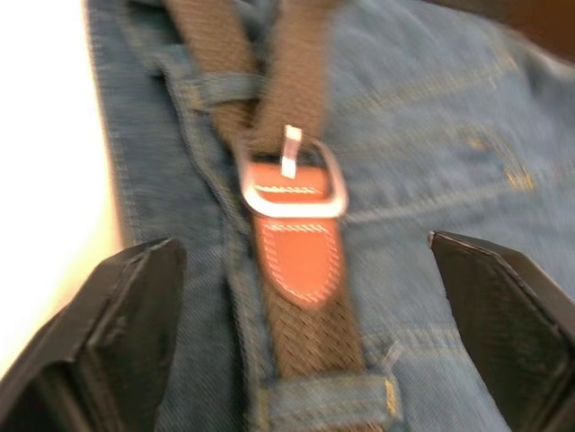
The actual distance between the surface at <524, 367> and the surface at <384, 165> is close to 120 mm.
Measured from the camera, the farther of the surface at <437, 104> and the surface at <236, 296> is the surface at <437, 104>.
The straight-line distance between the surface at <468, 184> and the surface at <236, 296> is 134 mm.
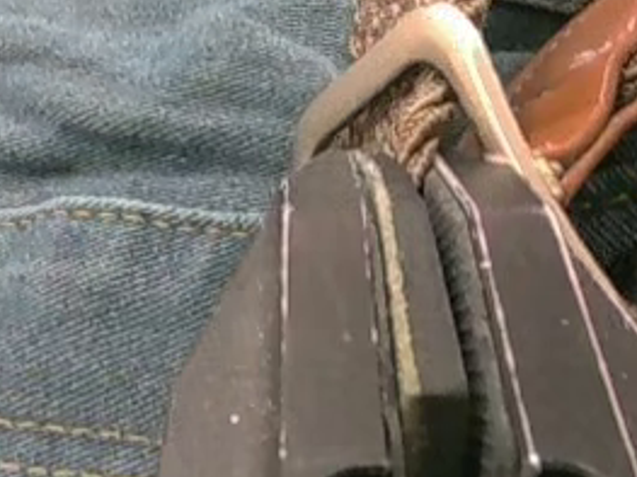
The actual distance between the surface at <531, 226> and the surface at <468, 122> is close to 23 mm.
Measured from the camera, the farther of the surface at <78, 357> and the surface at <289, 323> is the surface at <78, 357>.
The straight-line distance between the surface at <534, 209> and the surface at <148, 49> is 119 mm.
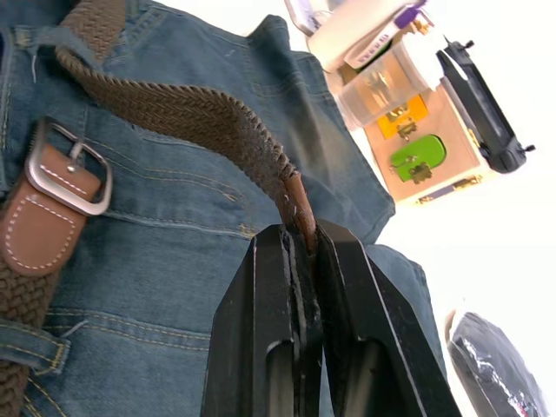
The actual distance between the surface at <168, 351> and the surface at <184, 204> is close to 89 mm.
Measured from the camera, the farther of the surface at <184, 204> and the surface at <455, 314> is the surface at <455, 314>.
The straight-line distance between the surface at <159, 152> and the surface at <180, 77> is 94 mm.
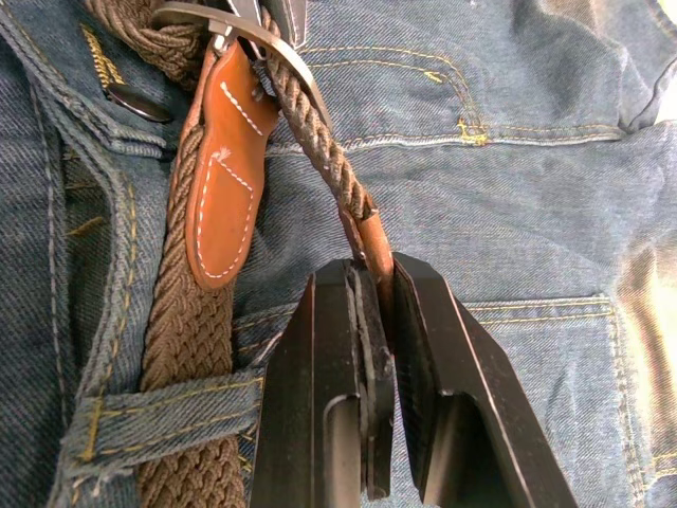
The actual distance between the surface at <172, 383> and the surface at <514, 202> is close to 166 mm.
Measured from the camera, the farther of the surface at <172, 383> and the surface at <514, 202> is the surface at <514, 202>.
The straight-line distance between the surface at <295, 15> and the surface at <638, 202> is 215 mm.
